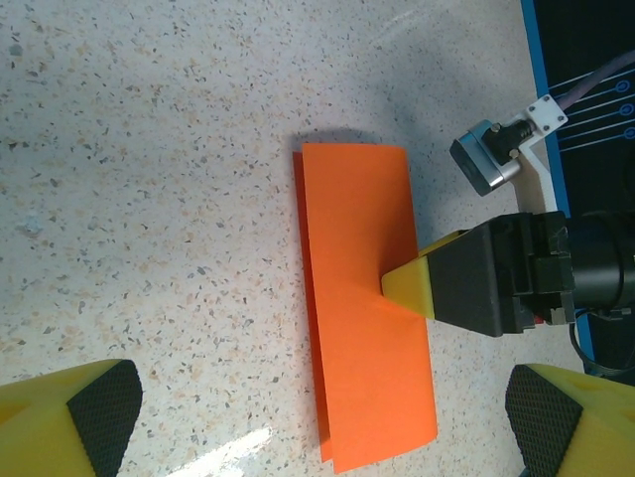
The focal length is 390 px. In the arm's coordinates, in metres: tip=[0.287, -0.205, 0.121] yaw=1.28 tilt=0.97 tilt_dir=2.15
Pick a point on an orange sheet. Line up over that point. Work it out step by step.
Orange sheet: at (369, 343)
Spot straight below the gripper: (154, 350)
Gap right in the picture ≈ 0.124 m
Gap up in the picture ≈ 0.000 m
Picture right, in the arm's axes = (cos(yaw), sin(yaw)) = (cos(1.28), sin(1.28)) = (0.287, 0.958)
Picture up, in the arm's axes = (-sin(yaw), cos(yaw)) = (-0.958, 0.287)
Move = gap right · picture right + gap up · picture up = 0.124 · (0.287, 0.958) + 0.000 · (-0.958, 0.287) = (0.036, 0.119) m
Goal = tip + move = (0.287, -0.205) + (0.036, 0.119) = (0.323, -0.086) m
Length of the move = √(0.036² + 0.119²) = 0.124 m
Lined up before moving (within 0.02 m)? 0.124 ≥ 0.02, so no
